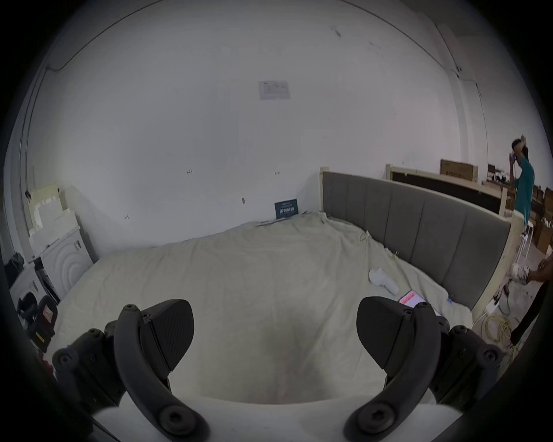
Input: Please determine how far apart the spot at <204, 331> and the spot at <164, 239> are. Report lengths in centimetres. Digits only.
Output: 97.1
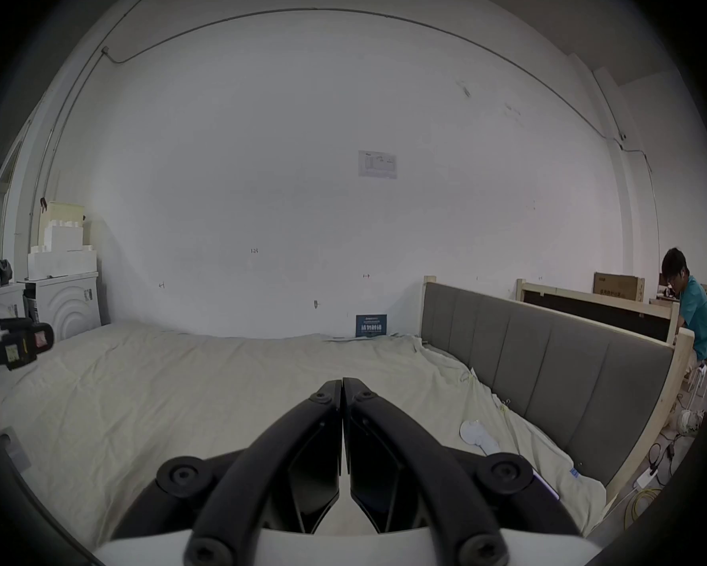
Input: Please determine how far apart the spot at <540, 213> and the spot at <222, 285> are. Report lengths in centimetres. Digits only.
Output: 235.5
